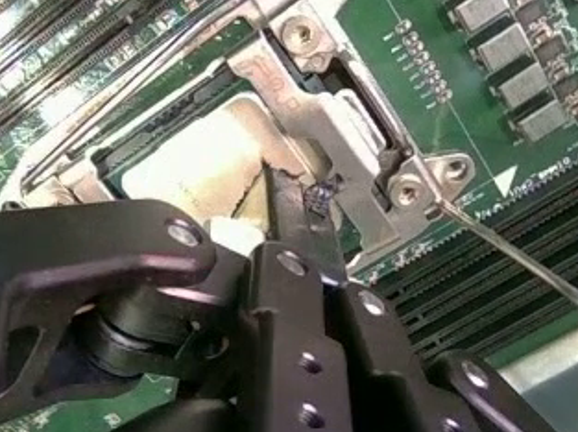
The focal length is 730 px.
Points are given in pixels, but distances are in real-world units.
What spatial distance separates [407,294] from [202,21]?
88 mm

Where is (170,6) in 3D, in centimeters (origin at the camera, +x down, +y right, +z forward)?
(-4.5, -2.6, 15.8)

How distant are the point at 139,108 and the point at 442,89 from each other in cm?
7.0

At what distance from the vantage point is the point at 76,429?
0.21 meters

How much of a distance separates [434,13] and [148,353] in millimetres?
102

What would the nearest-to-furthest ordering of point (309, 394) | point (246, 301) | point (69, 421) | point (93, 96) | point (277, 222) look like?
point (309, 394) < point (246, 301) < point (277, 222) < point (93, 96) < point (69, 421)

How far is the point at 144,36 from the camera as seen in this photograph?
16.0 cm

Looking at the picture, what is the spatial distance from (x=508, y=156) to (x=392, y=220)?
0.03 metres

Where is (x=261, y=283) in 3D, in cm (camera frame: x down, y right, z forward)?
(1.0, -0.4, 10.9)

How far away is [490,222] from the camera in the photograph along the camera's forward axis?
190 millimetres

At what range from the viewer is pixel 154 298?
0.10 meters

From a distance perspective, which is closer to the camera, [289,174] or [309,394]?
[309,394]

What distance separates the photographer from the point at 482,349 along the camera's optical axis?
207 mm

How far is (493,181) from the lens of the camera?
0.19 metres

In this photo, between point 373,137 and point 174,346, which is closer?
point 174,346

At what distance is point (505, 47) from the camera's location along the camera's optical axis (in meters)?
0.16

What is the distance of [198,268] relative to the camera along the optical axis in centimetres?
10.9

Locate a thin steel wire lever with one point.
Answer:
(547, 272)
